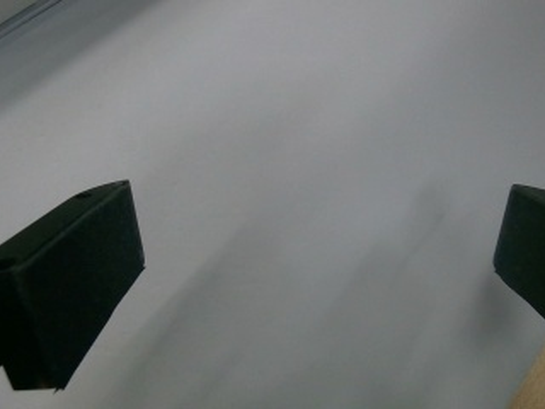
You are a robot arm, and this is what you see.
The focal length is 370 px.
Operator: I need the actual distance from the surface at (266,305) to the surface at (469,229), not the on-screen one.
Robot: about 7.2 centimeters
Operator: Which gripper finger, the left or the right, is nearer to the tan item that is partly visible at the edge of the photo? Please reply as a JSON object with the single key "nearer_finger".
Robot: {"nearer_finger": "right"}
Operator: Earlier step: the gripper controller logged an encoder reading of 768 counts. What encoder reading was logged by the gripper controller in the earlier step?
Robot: 768 counts
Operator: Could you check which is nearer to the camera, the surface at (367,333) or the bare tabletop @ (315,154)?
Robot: the surface at (367,333)
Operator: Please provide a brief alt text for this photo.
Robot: Two dark gripper fingers frame a largely empty, pale grey surface marked by soft shadows.
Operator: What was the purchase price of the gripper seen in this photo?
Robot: The purchase price of the gripper cannot be determined from the photo.
